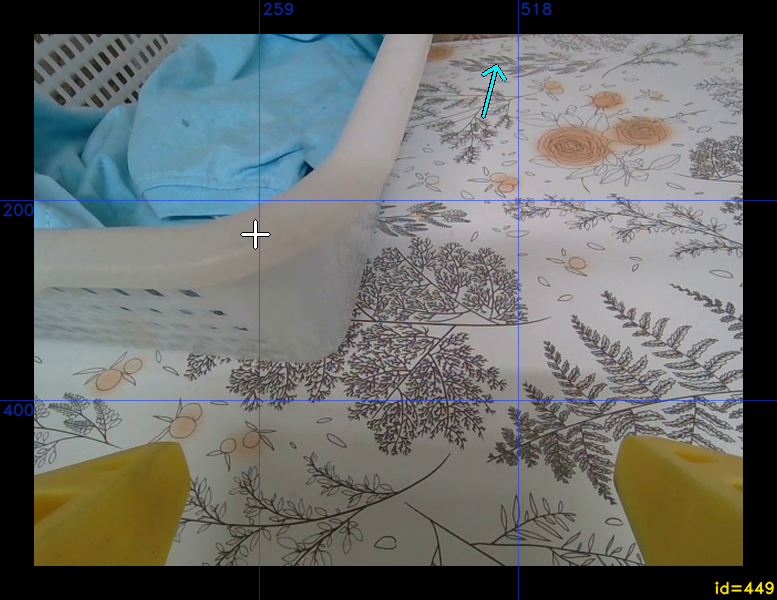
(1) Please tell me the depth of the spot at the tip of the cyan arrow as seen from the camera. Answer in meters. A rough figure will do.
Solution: In this image, the depth of the spot at the tip of the cyan arrow is roughly 0.32 metres.
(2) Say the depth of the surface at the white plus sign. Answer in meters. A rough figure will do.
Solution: In camera coordinates, the surface at the white plus sign has a depth of 0.08 metres.
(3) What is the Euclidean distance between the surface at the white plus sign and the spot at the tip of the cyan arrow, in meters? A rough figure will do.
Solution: distance from the surface at the white plus sign to the spot at the tip of the cyan arrow is roughly 0.31 metres
